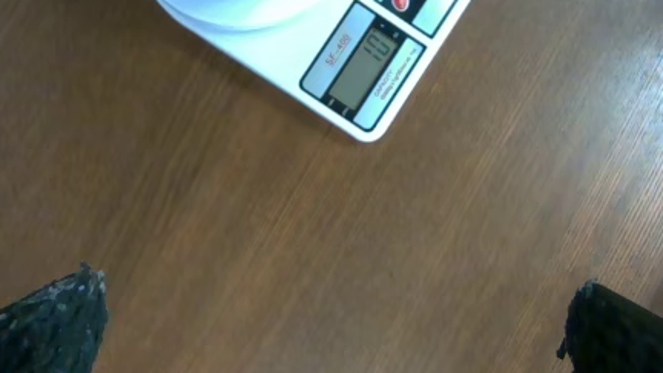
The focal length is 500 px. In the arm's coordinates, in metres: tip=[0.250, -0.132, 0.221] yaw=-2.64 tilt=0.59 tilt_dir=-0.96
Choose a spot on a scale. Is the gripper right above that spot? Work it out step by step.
Scale: pixel (338, 36)
Where the gripper would land: (366, 228)
Error right in the picture ≈ -0.019 m
Error up in the picture ≈ 0.121 m
Picture right, in the arm's axes = (cos(yaw), sin(yaw)) = (cos(-2.64), sin(-2.64)) = (-0.877, -0.481)
Picture up, in the arm's axes = (-sin(yaw), cos(yaw)) = (0.481, -0.877)
Move = error right * picture right + error up * picture up = -0.019 * (-0.877, -0.481) + 0.121 * (0.481, -0.877) = (0.075, -0.097) m
Goal = tip + move = (0.250, -0.132) + (0.075, -0.097) = (0.325, -0.229) m
Length of the move = sqrt(0.075^2 + (-0.097)^2) = 0.123 m
Lined up (within 0.02 m)? 0.123 >= 0.02, so no
